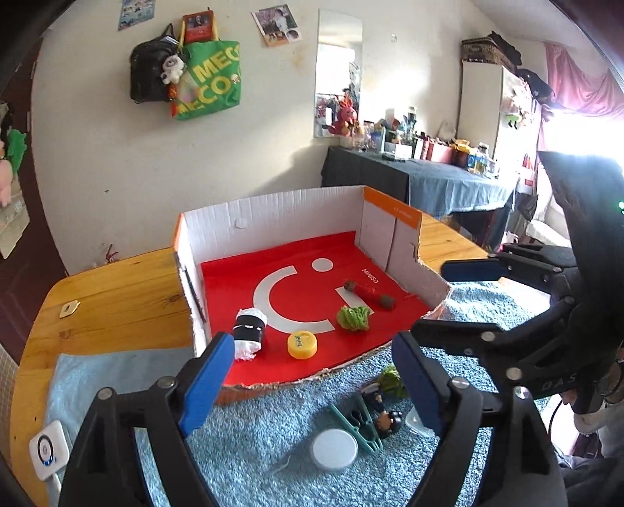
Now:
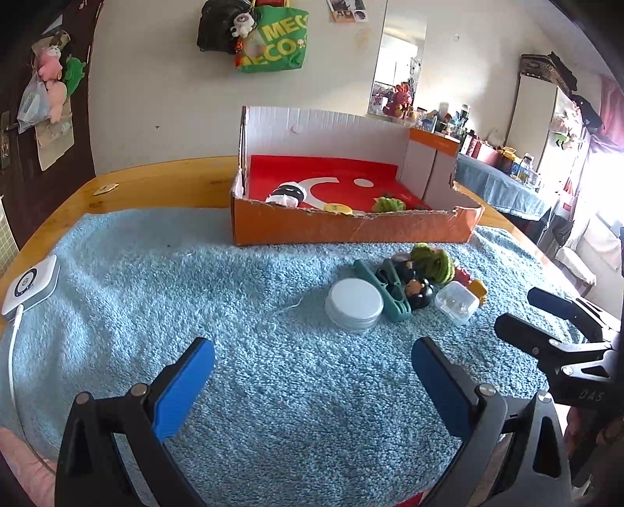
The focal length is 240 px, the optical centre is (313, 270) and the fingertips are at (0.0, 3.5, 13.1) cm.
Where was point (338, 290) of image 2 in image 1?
[318, 447]
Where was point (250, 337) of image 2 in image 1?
[260, 494]
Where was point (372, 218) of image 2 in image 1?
[337, 353]
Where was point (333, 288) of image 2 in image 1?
[313, 443]
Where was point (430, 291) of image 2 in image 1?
[399, 419]
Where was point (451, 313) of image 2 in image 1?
[419, 429]
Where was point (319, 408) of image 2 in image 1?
out of view
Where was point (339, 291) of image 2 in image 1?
[319, 448]
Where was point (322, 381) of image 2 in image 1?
out of view
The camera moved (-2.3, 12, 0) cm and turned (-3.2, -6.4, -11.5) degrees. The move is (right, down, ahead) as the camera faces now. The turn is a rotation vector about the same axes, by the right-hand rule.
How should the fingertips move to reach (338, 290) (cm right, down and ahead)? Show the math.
In image 1: (318, 447)
Lens distortion: too large to triangulate
Estimated depth ≈ 16.3 cm
Right of the camera = (x − centre x) × depth / focal length = (338 − 313) × 16.3 / 240 = 1.7 cm
Down from the camera = (y − centre y) × depth / focal length = (290 − 270) × 16.3 / 240 = 1.4 cm
Offset = (right, down, depth) − fingertips = (1.7, 1.4, 16.3) − (0.0, 3.5, 13.1) = (1.7, -2.1, 3.2) cm
If I closed now, would that point be between the fingertips? no
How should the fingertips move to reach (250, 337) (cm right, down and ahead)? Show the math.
In image 1: (260, 494)
Lens distortion: too large to triangulate
Estimated depth ≈ 13.9 cm
Right of the camera ≈ -3.8 cm
Down from the camera ≈ 4.0 cm
Offset = (right, down, depth) − fingertips = (-3.8, 4.0, 13.9) − (0.0, 3.5, 13.1) = (-3.8, 0.5, 0.8) cm
If I closed now, would that point be between the fingertips? maybe
